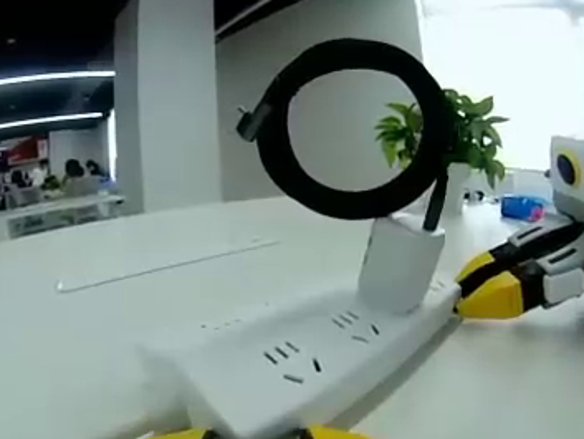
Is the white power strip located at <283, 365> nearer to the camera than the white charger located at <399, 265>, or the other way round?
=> white power strip
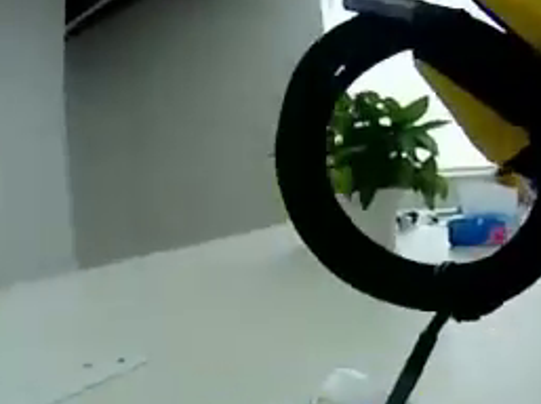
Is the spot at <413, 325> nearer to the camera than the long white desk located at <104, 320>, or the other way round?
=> spot at <413, 325>
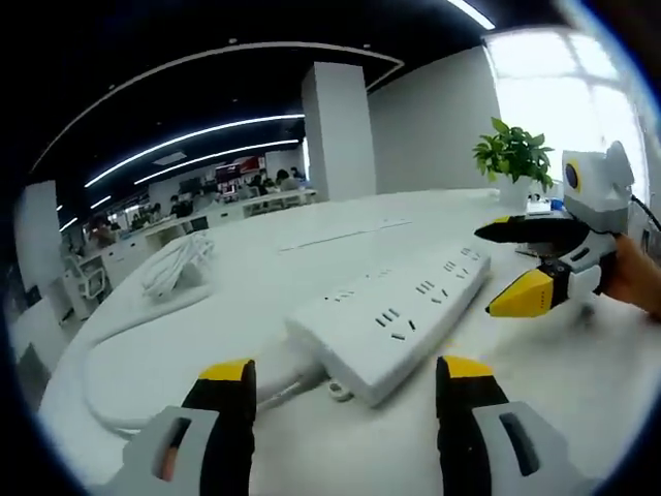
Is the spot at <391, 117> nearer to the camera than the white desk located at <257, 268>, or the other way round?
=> white desk located at <257, 268>
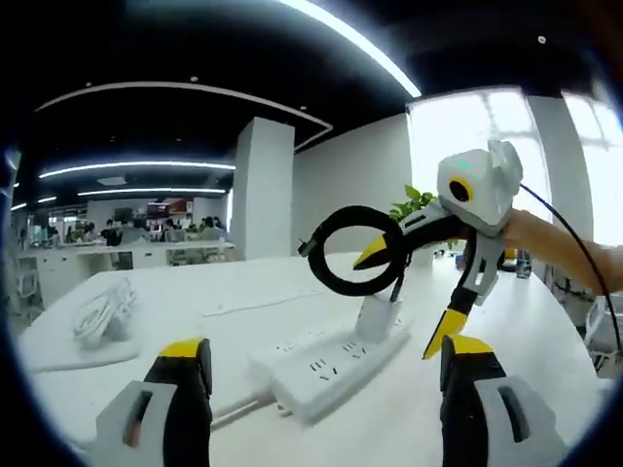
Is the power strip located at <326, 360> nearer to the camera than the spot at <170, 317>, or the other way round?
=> power strip located at <326, 360>
